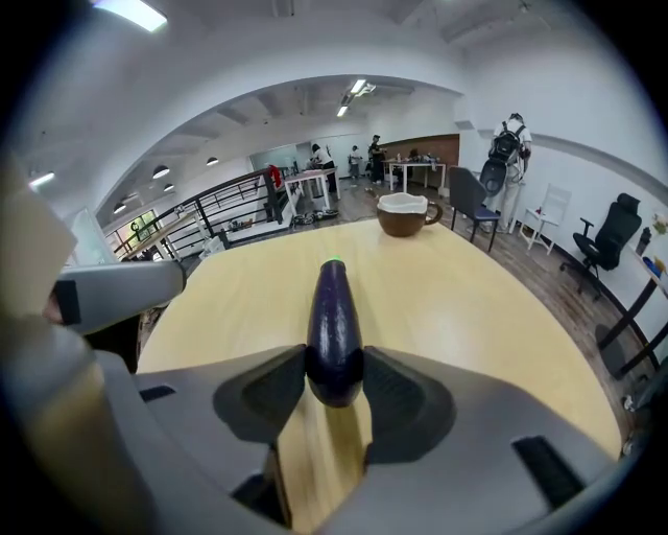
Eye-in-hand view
(1) How far is the cup at (x=405, y=215) from where the picture was taken? Tell me briefly.
Solution: 266 millimeters or so.
(2) is the camera less than 5600 millimeters away from pixel (x=384, y=192)
True or false?
Solution: true
(3) 390 millimeters: is pixel (x=463, y=250) farther than that from the camera? True or false?
Solution: false
(4) How far off is pixel (x=366, y=144) from the cup at (x=405, y=215)? Tell me briefly.
Solution: Around 7253 millimeters, point to point.
(5) Which one is farther, camera-wise: pixel (x=366, y=144) or pixel (x=449, y=213)? Tell me briefly.
Solution: Pixel (x=366, y=144) is the farther one.
(6) Tell me if pixel (x=401, y=296) is beyond 400 millimeters from the camera. True or false?
Solution: false
(7) Estimate depth: pixel (x=207, y=284). Tell me briefly.
Solution: It's 266 millimeters away.
(8) In this picture, how far from the camera is pixel (x=368, y=263)? Tell me briefly.
Solution: Pixel (x=368, y=263) sits about 251 millimeters away.
